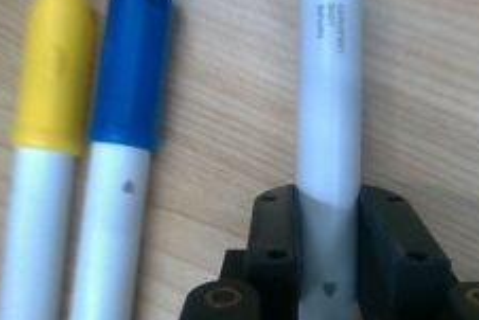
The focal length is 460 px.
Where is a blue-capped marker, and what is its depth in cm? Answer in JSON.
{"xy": [140, 9], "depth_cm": 11.5}
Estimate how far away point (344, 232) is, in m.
0.09
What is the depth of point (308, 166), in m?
0.09
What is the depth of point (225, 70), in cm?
12.6
